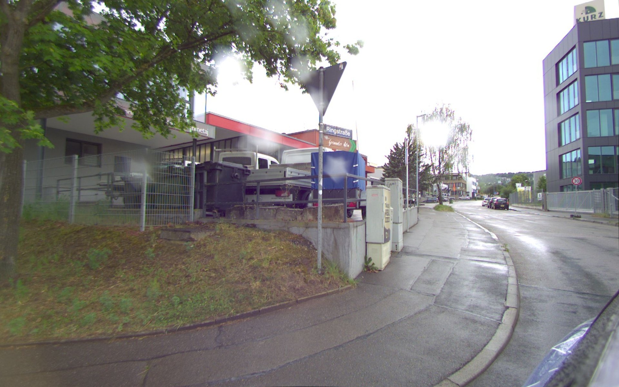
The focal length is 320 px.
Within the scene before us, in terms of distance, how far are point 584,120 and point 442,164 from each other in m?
16.2

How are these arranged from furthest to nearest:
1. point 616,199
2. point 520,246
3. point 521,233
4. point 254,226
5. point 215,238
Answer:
1. point 616,199
2. point 521,233
3. point 520,246
4. point 254,226
5. point 215,238

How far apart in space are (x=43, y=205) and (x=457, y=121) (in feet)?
137

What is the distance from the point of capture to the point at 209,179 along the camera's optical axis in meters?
6.99

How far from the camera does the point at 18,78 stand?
14.3ft

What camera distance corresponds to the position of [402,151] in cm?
4072

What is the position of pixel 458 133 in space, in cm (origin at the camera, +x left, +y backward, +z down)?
(-1939, -4048, -683)

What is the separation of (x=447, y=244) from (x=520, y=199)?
168 ft

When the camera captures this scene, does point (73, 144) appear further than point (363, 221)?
Yes

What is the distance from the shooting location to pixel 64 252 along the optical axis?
18.9ft

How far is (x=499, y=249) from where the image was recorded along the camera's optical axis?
7554mm

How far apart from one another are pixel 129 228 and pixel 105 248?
65cm

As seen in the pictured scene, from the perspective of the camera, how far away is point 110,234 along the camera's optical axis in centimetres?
607

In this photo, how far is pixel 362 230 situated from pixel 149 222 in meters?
4.39

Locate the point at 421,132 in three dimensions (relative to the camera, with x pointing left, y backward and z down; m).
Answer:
(-15.16, -41.78, -7.17)

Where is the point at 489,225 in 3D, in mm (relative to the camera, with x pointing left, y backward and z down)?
(-9368, -16245, 1729)

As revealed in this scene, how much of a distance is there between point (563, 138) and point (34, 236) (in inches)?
2138

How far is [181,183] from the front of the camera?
670cm

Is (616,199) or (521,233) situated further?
(616,199)

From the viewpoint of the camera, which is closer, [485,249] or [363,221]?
[363,221]

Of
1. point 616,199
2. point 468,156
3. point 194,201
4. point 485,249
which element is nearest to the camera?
point 194,201

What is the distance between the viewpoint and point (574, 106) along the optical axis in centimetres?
3962

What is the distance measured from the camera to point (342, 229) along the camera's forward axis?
486 centimetres
